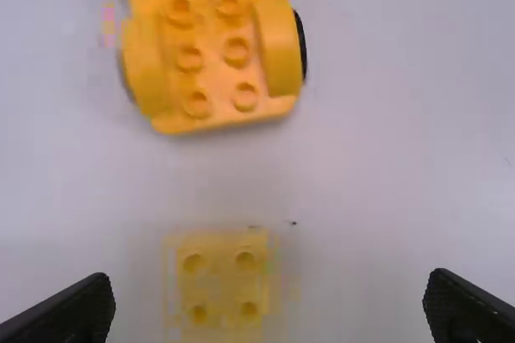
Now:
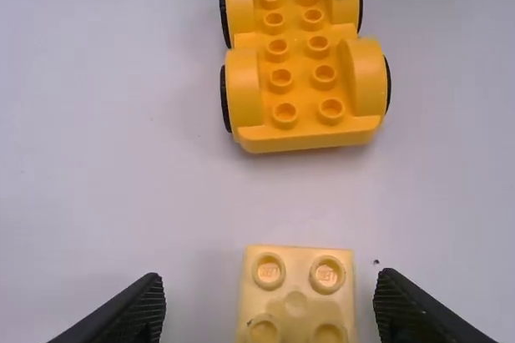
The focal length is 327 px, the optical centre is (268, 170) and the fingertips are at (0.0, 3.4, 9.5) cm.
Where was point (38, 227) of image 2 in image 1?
out of view
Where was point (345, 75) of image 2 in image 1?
[257, 48]
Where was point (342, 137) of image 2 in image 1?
[260, 119]
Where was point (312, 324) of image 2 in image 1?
[236, 303]
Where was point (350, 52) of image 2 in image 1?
[260, 24]
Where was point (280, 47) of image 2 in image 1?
[185, 8]
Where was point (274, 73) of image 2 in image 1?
[180, 50]
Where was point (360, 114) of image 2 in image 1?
[275, 95]
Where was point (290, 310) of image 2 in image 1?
[215, 293]
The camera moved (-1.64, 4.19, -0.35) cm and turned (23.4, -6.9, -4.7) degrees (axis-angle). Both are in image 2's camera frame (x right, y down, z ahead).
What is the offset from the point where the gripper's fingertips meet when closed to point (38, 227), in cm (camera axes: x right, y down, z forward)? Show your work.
In image 1: out of view, so can't triangulate
Depth by eye ≈ 12.5 cm
Right of the camera = (x - centre x) * depth / focal length = (38 - 268) * 12.5 / 327 = -8.8 cm
Down from the camera = (y - centre y) * depth / focal length = (227 - 170) * 12.5 / 327 = 2.2 cm
Offset = (right, down, depth) - fingertips = (-8.8, 2.2, 12.5) - (0.0, 3.4, 9.5) = (-8.8, -1.2, 3.0) cm
Between the fingers? no
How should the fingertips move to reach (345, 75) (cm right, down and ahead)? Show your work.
In image 1: (257, 48)
Lens distortion: small
With the camera's turn undone = (257, 48) rotated by (-23.4, 6.9, 4.7) degrees = (301, 188)
Parallax in y = 188 - 75 = 113 px
Pixels from centre = 188 - 170 = 18 px
Depth = (focal length * move down - pixels from centre * move ahead) / parallax = (327 * 4.19 - 18 * (-0.35)) / 113 = (1370.13 - (-6.3)) / 113 = 1376.43 / 113 = 12.2 cm
Right of the camera = (x - centre x) * depth / focal length = (345 - 268) * 12.2 / 327 = 2.9 cm
Down from the camera = (y - centre y) * depth / focal length = (75 - 170) * 12.2 / 327 = -3.5 cm
Offset = (right, down, depth) - fingertips = (2.9, -3.5, 12.2) - (0.0, 3.4, 9.5) = (2.9, -6.9, 2.7) cm
Between the fingers? no
